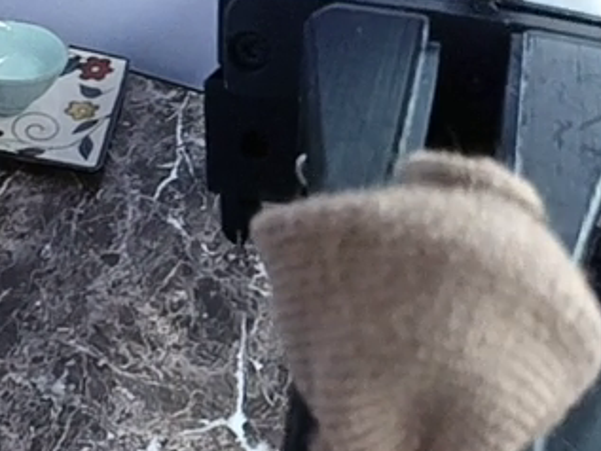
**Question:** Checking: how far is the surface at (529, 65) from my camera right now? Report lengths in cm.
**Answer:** 8.8 cm

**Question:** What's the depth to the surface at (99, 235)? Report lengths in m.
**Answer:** 0.553 m

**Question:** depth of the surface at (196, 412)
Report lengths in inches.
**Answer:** 18.1 in

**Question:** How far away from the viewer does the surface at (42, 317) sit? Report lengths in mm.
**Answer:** 475 mm

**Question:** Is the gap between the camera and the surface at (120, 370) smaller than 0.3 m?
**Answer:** nope

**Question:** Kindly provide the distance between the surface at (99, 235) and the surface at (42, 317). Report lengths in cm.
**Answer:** 10.2 cm

